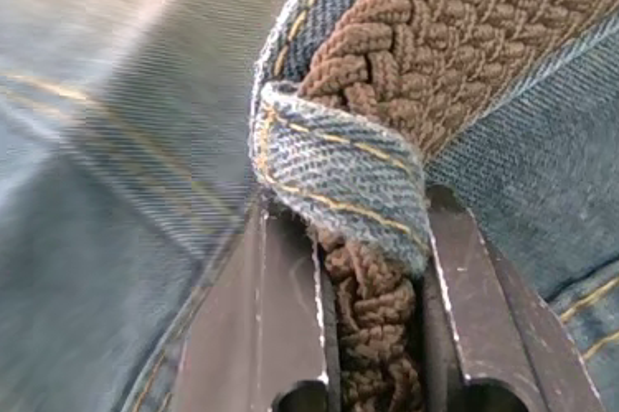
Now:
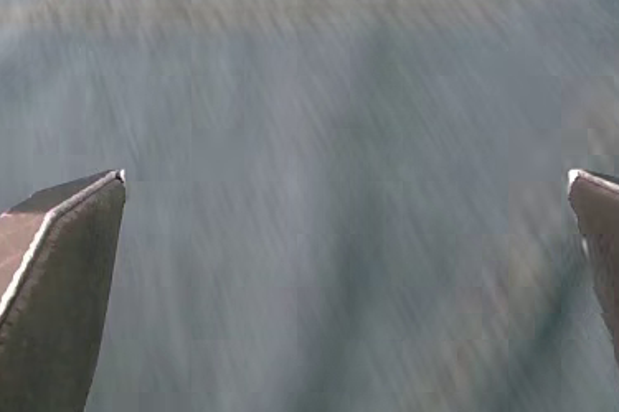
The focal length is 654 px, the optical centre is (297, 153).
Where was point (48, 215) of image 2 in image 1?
on the gripper
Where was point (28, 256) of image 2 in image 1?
on the gripper
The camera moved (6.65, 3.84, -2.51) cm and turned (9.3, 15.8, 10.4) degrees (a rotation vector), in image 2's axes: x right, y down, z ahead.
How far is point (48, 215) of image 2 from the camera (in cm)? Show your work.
Same point in image 1: it moves with the camera, so can't triangulate
Depth by eye ≈ 7.9 cm
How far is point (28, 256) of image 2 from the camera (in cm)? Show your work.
Same point in image 1: it moves with the camera, so can't triangulate
Depth by eye ≈ 7.3 cm
